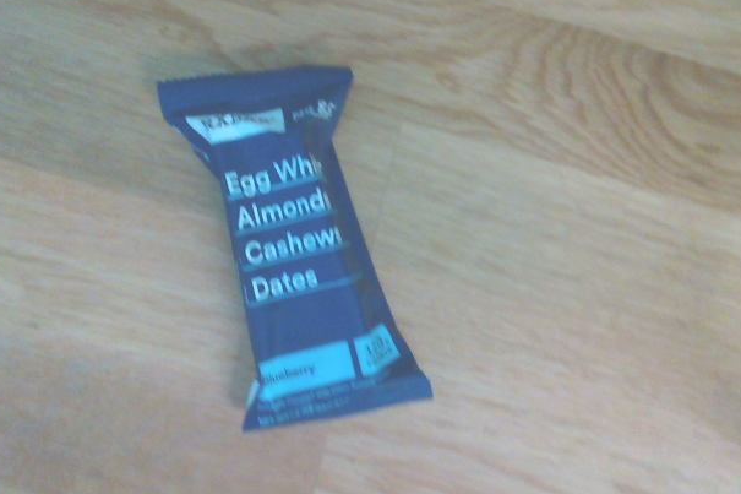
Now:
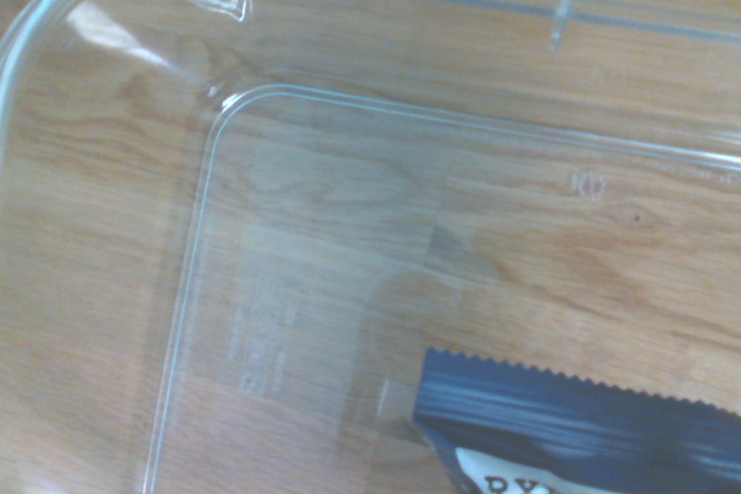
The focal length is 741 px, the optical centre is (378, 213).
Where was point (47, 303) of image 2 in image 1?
[727, 328]
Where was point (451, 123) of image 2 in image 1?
out of view
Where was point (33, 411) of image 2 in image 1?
[717, 427]
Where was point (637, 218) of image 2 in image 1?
out of view
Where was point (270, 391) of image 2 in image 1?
out of view
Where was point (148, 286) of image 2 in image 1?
out of view
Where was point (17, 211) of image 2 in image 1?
[698, 247]
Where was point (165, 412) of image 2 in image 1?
out of view
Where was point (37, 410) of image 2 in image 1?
[720, 425]
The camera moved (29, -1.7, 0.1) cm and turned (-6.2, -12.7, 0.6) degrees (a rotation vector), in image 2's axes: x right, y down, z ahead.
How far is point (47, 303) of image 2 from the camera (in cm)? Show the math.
Match in image 1: (727, 328)
Lens distortion: small
Corrected for the turn = (727, 328) rotated by (6.2, 12.7, -0.6) degrees = (950, 252)
Parallax in x = 950 − 47 = 903 px
Pixels from centre = 950 − 378 = 572 px
Depth = (focal length × move right − pixels from centre × move ahead) ÷ parallax = (741 × 29 − 572 × 0.1) ÷ 903 = (21489 − 57.2) ÷ 903 = 21431.8 ÷ 903 = 23.7 cm
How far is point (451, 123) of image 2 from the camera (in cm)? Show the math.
Match in image 1: out of view, so can't triangulate
Depth ≈ 21.8 cm
